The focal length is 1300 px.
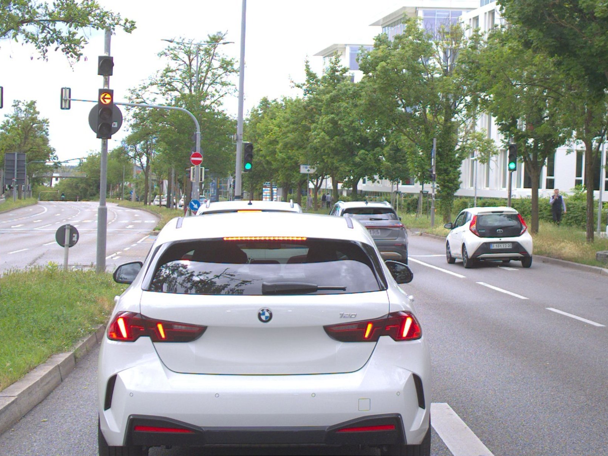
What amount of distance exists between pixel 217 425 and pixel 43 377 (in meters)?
4.31

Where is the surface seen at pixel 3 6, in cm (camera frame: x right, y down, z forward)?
(-369, -270, 1596)

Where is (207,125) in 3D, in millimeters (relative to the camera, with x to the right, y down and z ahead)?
(-4961, -5219, 66604)

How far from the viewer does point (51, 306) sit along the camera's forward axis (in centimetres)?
1486

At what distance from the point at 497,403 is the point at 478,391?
2.65 ft

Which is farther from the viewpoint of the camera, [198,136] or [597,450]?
[198,136]

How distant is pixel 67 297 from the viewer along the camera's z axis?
634 inches

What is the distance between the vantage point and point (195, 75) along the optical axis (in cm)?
7613

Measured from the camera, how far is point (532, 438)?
8.57 meters

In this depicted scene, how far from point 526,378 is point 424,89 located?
53260 millimetres

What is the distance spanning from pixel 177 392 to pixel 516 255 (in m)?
24.3

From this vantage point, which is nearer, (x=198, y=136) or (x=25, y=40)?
(x=25, y=40)

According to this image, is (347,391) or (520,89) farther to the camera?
(520,89)

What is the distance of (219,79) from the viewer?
250 ft

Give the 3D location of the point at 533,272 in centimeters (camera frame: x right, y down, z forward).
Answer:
(508, 97, 2890)

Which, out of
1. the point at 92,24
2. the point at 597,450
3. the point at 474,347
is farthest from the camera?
the point at 92,24

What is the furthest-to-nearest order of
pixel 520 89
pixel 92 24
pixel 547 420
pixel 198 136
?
pixel 198 136, pixel 520 89, pixel 92 24, pixel 547 420

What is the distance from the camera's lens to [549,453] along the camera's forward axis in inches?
323

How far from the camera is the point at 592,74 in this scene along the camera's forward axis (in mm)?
31976

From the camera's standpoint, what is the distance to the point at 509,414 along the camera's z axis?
9.56 m

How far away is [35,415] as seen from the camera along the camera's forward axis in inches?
369

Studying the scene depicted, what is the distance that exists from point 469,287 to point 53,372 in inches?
578

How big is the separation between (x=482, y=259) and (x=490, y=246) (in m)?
0.46
